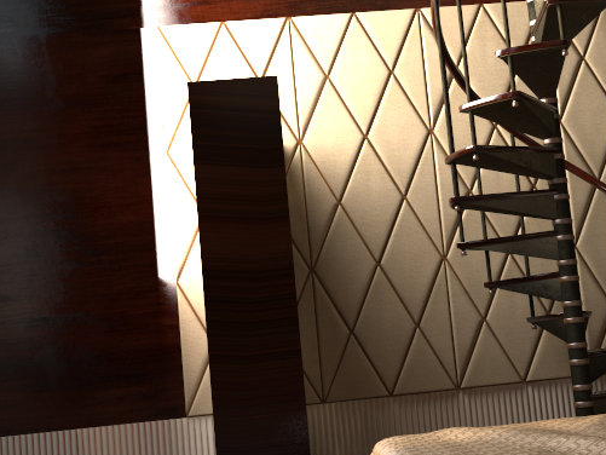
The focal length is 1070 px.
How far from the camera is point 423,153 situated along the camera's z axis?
16.1 ft

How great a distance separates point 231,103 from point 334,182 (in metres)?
1.28

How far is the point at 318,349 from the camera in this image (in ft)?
15.7

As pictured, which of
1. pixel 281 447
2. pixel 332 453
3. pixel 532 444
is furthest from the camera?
pixel 332 453

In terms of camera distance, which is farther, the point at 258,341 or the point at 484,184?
the point at 484,184

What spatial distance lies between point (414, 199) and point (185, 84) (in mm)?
1162

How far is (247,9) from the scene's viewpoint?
506 centimetres

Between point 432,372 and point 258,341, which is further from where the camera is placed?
point 432,372

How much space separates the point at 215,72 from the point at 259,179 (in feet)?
4.65

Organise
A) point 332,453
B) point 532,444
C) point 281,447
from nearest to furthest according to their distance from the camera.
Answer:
point 532,444 → point 281,447 → point 332,453

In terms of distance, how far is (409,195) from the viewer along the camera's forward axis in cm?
487

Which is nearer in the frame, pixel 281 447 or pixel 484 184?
pixel 281 447

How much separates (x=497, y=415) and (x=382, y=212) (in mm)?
1049

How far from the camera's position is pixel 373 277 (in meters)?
4.83

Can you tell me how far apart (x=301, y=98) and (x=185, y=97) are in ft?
1.72

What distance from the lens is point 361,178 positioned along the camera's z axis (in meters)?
4.87

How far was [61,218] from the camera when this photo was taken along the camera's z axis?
4.87 meters

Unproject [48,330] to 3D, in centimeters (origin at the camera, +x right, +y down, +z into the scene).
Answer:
(-111, 45, 481)

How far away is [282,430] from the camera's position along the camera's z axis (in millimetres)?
3540

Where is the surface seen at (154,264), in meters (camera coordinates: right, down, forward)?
(-0.66, 0.16, 4.85)

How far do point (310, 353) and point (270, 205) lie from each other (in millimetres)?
1326

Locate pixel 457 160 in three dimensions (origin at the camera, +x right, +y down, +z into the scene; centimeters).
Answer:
(62, -27, 425)

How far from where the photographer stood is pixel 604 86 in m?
4.94
